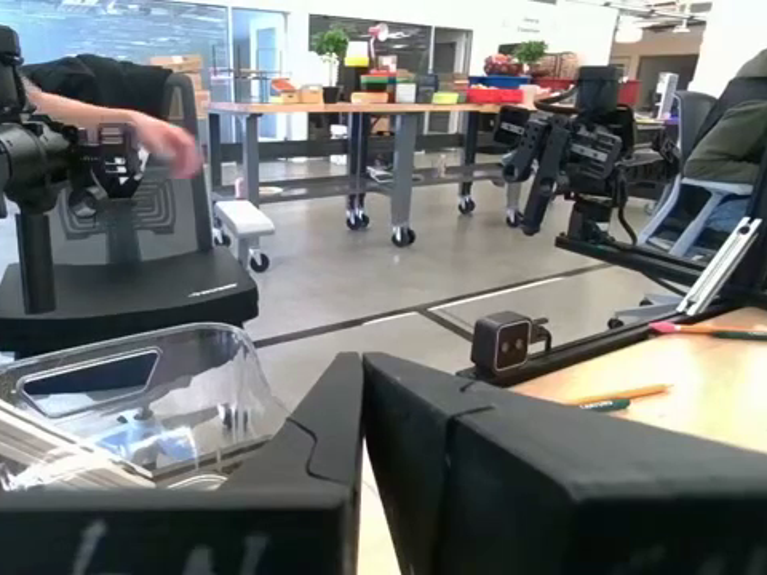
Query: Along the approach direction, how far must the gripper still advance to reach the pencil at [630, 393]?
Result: Approx. 29.0 cm.
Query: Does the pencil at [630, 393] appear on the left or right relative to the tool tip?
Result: Right.
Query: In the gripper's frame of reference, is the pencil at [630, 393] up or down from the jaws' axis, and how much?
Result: Down: 19.1 cm.
